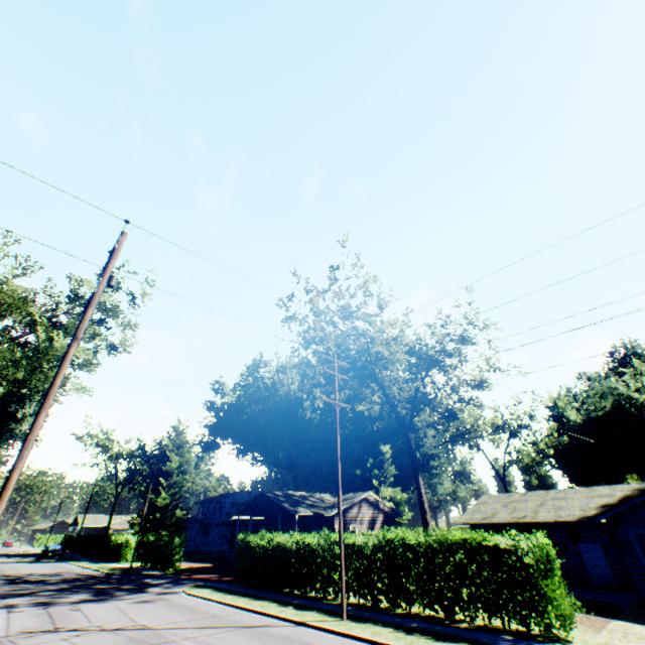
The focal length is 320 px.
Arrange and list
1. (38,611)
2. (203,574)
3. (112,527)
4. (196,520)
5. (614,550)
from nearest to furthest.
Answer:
1. (38,611)
2. (614,550)
3. (203,574)
4. (196,520)
5. (112,527)

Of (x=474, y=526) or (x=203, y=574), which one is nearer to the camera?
(x=474, y=526)

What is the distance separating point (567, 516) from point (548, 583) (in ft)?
47.4

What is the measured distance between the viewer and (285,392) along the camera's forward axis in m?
63.7

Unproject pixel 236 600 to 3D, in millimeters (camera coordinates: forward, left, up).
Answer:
(16781, 4484, -14448)

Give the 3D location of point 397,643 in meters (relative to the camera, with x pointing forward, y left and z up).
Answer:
(10.18, -2.37, -10.13)

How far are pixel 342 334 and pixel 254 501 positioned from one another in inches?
802

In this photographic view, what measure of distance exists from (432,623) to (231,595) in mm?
11634

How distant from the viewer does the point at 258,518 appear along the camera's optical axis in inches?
1604

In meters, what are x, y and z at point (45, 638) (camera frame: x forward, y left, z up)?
(11.39, 9.77, -11.16)

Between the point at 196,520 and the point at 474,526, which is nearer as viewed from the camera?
the point at 474,526

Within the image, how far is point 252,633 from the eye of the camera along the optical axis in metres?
11.7

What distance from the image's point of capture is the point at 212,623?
13.1m

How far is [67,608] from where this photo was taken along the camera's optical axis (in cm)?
1600

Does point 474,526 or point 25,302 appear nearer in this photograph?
point 25,302

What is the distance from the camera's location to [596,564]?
66.3ft

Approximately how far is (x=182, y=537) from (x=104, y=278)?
3192cm

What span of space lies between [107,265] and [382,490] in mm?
54015

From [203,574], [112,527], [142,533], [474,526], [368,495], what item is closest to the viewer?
[474,526]

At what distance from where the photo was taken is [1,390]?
16.4 m

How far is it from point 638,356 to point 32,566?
313ft

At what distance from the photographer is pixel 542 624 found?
1062 centimetres

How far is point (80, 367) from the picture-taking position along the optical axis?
1983 centimetres
